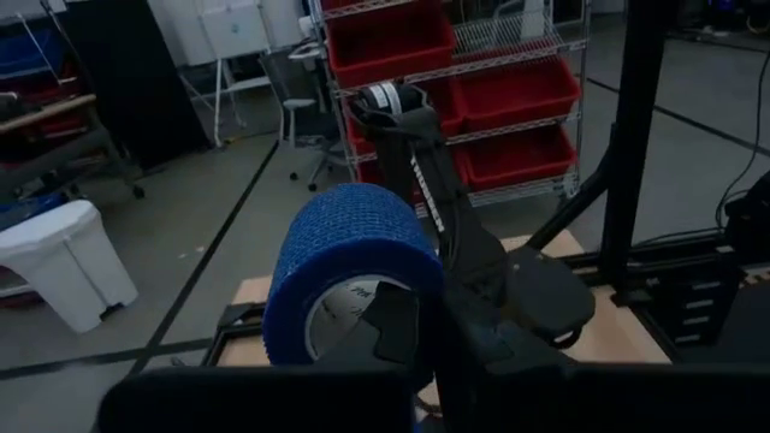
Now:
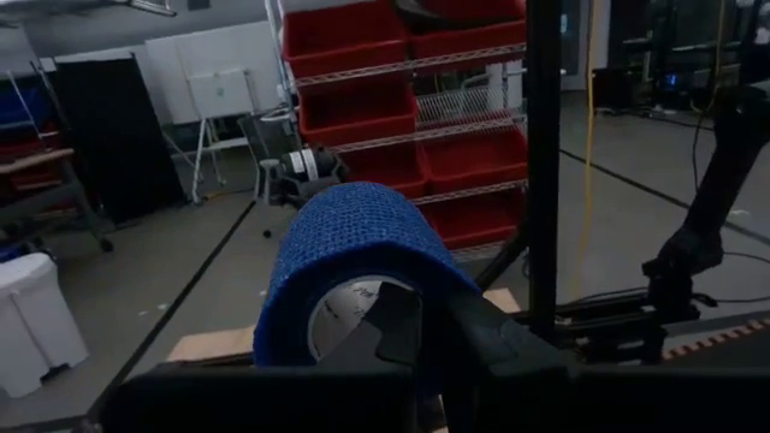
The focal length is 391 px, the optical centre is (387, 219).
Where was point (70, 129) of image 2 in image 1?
[88, 74]
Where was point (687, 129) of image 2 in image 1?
[741, 53]
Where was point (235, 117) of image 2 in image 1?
[253, 55]
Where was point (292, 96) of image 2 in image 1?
[321, 30]
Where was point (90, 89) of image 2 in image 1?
[103, 30]
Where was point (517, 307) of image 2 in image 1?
[581, 248]
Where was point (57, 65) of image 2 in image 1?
[67, 5]
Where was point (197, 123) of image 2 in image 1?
[213, 63]
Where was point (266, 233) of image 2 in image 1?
[293, 176]
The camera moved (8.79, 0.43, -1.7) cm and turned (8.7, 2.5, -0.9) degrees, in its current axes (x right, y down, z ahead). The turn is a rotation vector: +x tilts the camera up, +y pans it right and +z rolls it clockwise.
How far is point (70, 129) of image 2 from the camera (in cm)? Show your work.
Same point in image 1: (88, 74)
Lens distortion: small
Without the rotation = (88, 74) rotated by (-8.7, -2.5, 0.9) degrees = (76, 130)
Disparity in x = 76 − 70 = 6 px, too small to triangulate
Depth by eye ≈ 393.3 cm
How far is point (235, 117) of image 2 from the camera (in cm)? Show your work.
Same point in image 1: (253, 55)
Lens distortion: small
Without the rotation = (253, 55) rotated by (-8.7, -2.5, 0.9) degrees = (243, 117)
Disparity in x = 243 − 235 = 8 px, too small to triangulate
Depth by eye ≈ 492.9 cm
